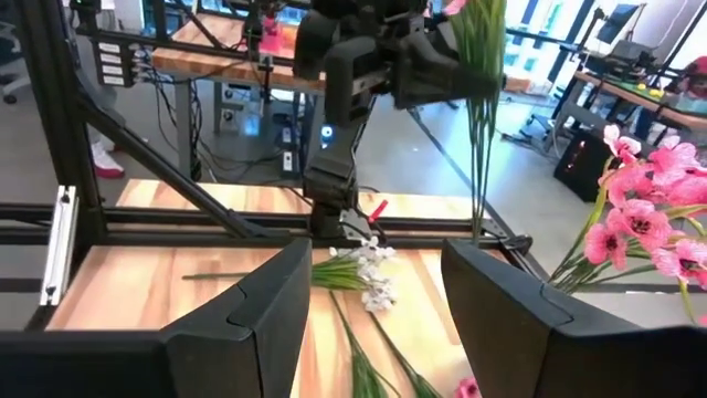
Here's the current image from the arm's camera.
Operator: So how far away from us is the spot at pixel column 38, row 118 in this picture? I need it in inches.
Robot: Around 95.7 in
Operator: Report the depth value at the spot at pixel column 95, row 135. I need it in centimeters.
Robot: Around 47.4 cm
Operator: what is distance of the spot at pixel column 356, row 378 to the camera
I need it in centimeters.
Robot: Around 44.0 cm
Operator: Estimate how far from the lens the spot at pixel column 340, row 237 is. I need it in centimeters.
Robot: Around 64.0 cm
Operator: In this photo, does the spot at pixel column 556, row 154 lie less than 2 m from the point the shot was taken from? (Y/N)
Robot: N
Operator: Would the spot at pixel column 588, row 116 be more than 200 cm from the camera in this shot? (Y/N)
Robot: Y
